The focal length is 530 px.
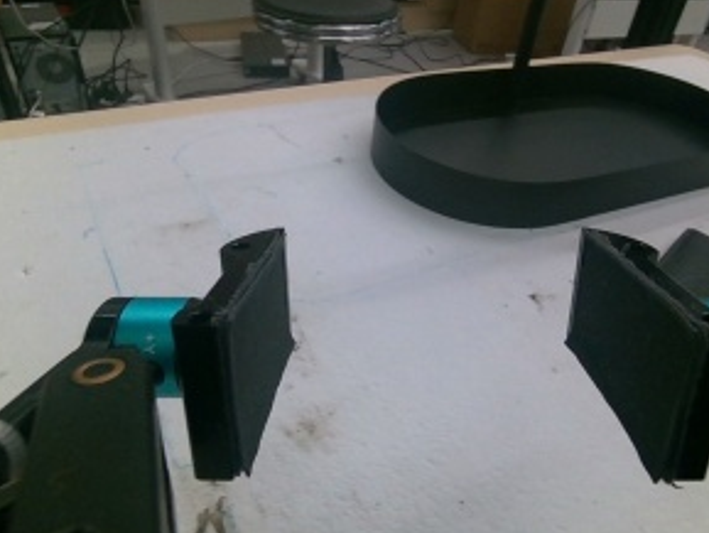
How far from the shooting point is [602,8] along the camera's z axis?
6.349 feet

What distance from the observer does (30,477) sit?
0.056m

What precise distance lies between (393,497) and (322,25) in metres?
1.027

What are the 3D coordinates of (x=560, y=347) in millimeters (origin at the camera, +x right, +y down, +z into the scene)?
(90, 35, 228)

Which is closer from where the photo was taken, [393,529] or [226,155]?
[393,529]

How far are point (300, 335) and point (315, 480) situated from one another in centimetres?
6.5

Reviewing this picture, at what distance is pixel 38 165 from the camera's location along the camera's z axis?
31.7 centimetres

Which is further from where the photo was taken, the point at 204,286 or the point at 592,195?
the point at 592,195

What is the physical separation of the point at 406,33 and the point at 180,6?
4.490 feet

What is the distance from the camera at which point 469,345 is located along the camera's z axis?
0.744 feet

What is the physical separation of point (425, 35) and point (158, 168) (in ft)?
8.815

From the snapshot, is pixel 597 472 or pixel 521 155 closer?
pixel 597 472

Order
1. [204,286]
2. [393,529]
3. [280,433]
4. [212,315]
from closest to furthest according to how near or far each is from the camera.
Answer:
[212,315] → [393,529] → [280,433] → [204,286]

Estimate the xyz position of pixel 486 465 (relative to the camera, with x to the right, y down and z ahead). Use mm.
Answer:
(46, 69, 183)

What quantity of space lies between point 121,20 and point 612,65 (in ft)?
7.533

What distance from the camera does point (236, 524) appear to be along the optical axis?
0.539 feet

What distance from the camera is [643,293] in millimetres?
79

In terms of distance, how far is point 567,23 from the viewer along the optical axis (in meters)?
2.257

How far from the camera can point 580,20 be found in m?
2.000

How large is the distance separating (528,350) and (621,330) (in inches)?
5.73

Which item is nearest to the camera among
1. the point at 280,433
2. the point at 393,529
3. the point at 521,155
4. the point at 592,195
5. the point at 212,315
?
the point at 212,315

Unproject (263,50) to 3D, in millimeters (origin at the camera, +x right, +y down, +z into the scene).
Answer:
(-371, -889, 2205)

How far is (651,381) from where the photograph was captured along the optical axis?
0.252ft
